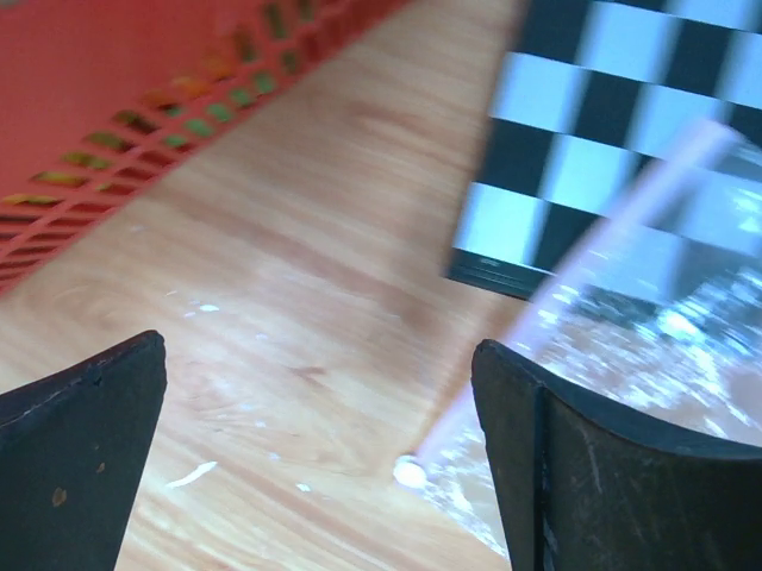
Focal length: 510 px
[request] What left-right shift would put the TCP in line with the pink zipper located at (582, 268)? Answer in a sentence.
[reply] To be in line with the pink zipper located at (582, 268), the fingertips should slide 13.1 centimetres right.
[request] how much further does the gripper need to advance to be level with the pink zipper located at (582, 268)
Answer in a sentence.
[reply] In the pointing direction, the distance still to close between the jaws and the pink zipper located at (582, 268) is 9.1 centimetres.
